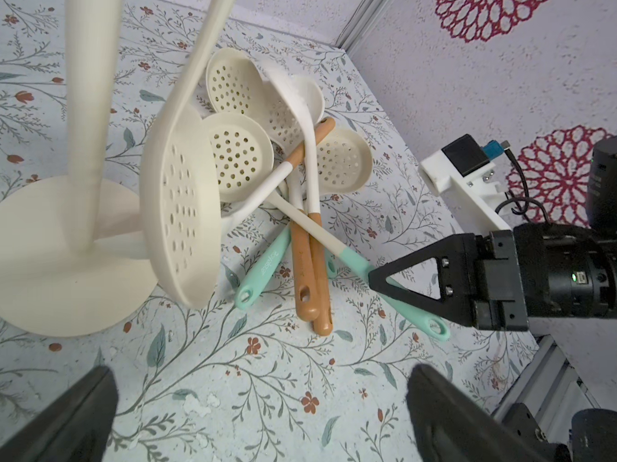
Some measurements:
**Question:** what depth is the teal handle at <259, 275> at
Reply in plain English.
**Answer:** It's roughly 312 millimetres from the lens.

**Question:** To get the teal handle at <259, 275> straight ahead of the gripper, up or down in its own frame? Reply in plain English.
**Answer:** It's down.

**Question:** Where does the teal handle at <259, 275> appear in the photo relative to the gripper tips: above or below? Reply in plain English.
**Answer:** The teal handle at <259, 275> appears above the gripper tips in the photo.

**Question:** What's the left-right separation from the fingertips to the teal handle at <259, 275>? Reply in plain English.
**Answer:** 11 millimetres to the left or so.

